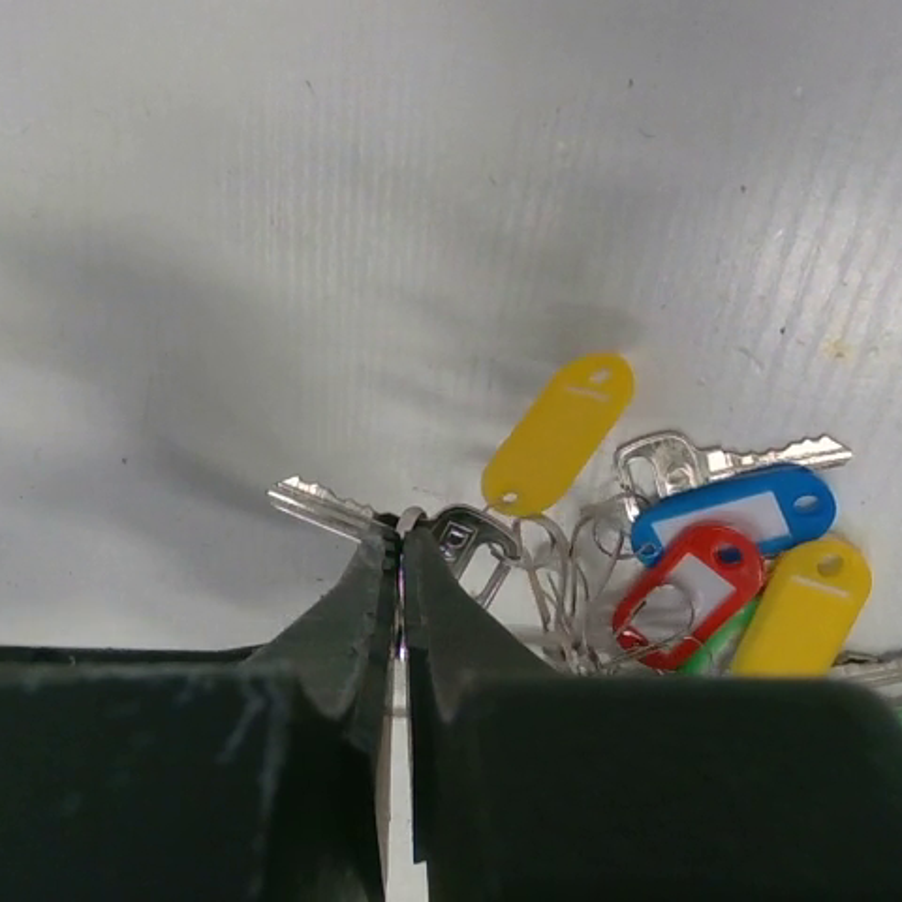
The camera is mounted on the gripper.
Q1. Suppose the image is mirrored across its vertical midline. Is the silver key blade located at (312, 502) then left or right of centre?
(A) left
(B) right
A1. B

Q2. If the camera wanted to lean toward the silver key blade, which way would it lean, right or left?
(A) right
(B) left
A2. B

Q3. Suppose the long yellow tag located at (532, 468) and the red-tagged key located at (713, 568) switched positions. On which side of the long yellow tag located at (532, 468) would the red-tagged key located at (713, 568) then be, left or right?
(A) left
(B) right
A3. A

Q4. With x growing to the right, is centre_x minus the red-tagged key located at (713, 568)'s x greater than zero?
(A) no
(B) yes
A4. A

